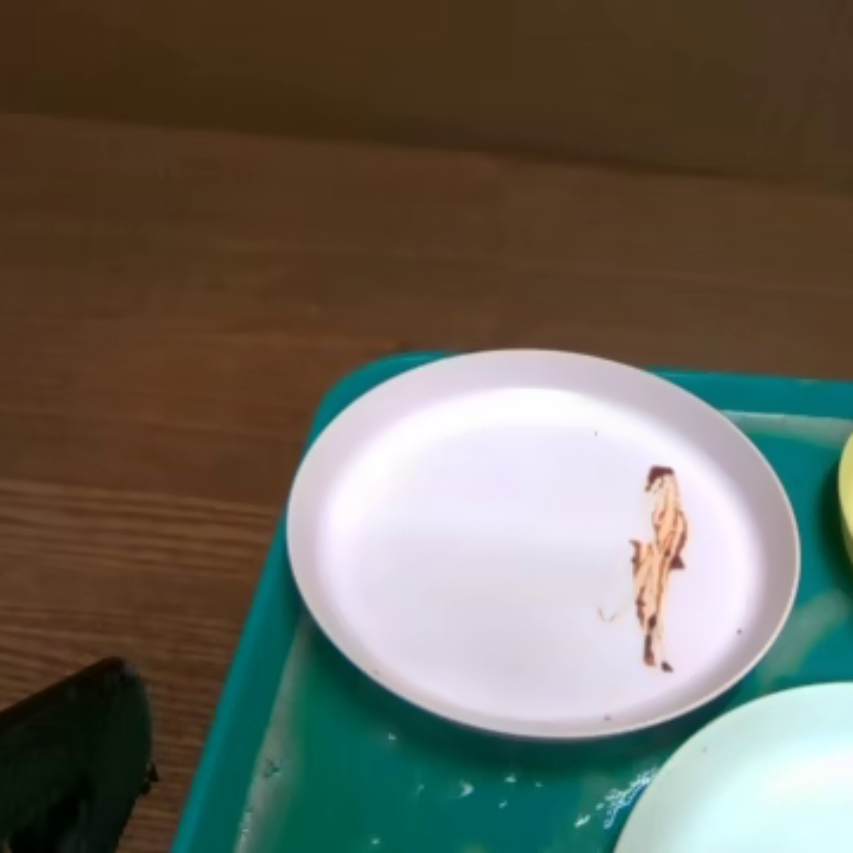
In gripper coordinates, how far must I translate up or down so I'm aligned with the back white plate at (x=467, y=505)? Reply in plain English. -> Move 3.5in down.
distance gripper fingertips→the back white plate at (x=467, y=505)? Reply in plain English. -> 8.3in away.
